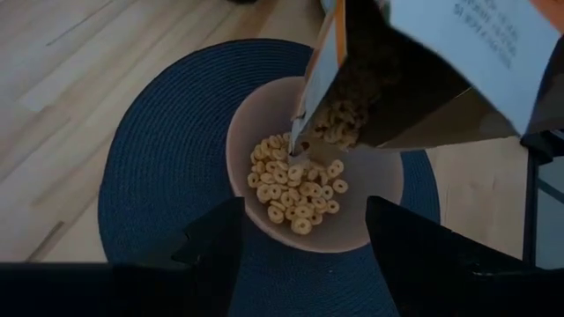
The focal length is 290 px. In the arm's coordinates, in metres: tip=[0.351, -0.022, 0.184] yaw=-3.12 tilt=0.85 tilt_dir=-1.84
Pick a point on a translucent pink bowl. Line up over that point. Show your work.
Translucent pink bowl: pixel (373, 174)
Spot straight below the gripper: (236, 264)
Offset right in the picture ≈ 0.130 m
Offset up in the picture ≈ 0.087 m
Picture right, in the arm's axes = (cos(yaw), sin(yaw)) = (cos(-3.12), sin(-3.12)) = (-1.000, -0.022)
Picture up, in the arm's axes = (-sin(yaw), cos(yaw)) = (0.022, -1.000)
Move = offset right × picture right + offset up × picture up = 0.130 × (-1.000, -0.022) + 0.087 × (0.022, -1.000) = (-0.128, -0.090) m
Goal = tip + move = (0.351, -0.022) + (-0.128, -0.090) = (0.223, -0.112) m
Length of the move = √((-0.128)² + (-0.090)²) = 0.156 m
Already lined up (within 0.02 m)? 0.156 ≥ 0.02, so no
